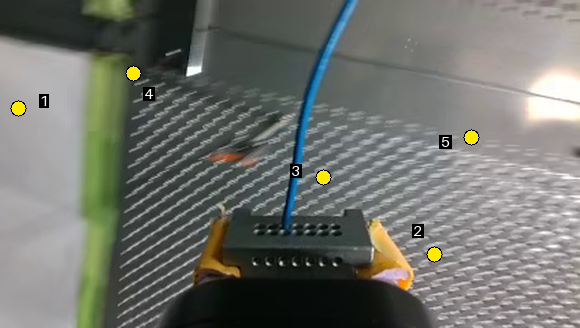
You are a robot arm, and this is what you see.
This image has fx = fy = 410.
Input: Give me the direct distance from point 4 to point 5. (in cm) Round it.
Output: ~38 centimeters.
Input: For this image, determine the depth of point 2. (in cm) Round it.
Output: ~47 centimeters.
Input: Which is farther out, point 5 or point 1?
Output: Point 1.
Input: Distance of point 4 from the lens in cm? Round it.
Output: ~48 centimeters.
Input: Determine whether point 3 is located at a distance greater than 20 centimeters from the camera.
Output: Yes.
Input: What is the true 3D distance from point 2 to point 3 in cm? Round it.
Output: ~15 centimeters.
